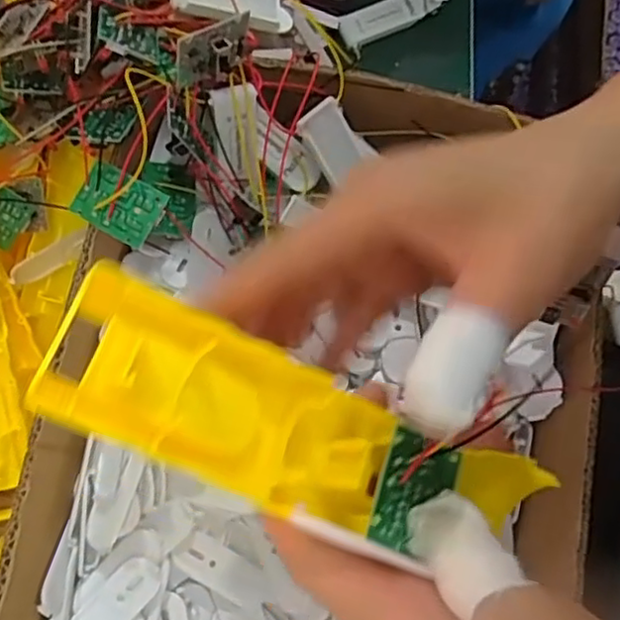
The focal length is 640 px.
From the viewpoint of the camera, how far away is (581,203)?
191 mm

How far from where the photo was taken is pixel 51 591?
0.278m

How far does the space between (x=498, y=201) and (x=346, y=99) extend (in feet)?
0.458

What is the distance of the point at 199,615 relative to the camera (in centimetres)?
30.5

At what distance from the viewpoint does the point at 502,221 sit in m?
0.189

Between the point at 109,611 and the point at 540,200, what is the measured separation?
0.245 meters

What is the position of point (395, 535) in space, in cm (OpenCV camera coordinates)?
(2.4, 6.5, 18.8)

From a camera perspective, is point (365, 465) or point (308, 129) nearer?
point (365, 465)

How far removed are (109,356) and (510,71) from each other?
1058mm

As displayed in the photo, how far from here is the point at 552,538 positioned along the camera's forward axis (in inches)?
10.91

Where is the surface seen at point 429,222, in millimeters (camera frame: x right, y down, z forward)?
(35, -26, 197)

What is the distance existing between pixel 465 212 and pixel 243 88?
13.3 cm

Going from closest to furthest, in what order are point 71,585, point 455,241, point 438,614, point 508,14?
point 438,614, point 455,241, point 71,585, point 508,14

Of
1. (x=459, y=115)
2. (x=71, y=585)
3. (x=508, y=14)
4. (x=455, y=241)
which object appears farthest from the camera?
(x=508, y=14)

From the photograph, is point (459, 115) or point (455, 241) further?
point (459, 115)

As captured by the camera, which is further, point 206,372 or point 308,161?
point 308,161

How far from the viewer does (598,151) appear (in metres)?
0.203

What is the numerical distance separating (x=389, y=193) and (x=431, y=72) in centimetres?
24.5

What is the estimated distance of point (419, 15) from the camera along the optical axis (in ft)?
1.345

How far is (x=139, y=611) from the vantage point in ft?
0.928

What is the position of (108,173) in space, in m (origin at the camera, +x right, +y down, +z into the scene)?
(-0.087, -0.059, 0.269)

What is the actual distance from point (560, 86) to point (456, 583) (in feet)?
3.113

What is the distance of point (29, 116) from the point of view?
297 mm
